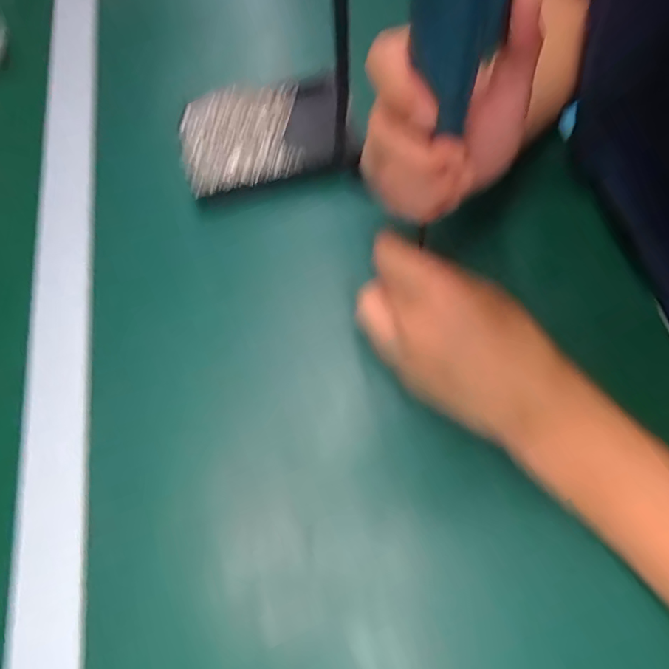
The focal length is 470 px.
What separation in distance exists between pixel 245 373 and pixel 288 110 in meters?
0.268

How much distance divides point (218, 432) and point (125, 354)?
130mm

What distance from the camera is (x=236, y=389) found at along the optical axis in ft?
1.694

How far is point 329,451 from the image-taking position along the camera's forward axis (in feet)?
1.778

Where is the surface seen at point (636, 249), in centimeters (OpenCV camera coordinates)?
(21.2, -6.0, 33.6)

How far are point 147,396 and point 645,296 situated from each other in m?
0.444

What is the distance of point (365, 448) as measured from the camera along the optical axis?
1.783ft

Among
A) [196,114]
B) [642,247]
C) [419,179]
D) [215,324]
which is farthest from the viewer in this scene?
[215,324]

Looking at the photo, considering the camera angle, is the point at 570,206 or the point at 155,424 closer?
the point at 570,206

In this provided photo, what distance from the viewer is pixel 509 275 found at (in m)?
0.353

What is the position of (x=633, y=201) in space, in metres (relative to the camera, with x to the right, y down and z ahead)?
(0.208, -0.093, 0.331)

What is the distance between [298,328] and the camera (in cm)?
51.2

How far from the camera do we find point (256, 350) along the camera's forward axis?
1.672ft

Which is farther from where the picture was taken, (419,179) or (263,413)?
(263,413)

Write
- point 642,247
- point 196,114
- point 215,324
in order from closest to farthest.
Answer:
point 642,247 < point 196,114 < point 215,324

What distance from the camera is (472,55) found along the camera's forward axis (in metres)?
0.211

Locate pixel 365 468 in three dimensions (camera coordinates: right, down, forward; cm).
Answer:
(3.5, 15.2, 54.2)

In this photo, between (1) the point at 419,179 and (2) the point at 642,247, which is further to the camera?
(2) the point at 642,247

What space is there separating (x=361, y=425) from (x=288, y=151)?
31.1cm

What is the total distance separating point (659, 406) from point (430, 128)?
0.242m

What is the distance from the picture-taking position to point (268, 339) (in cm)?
50.9

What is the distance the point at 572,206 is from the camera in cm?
33.9

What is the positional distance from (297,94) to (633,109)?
0.813 ft
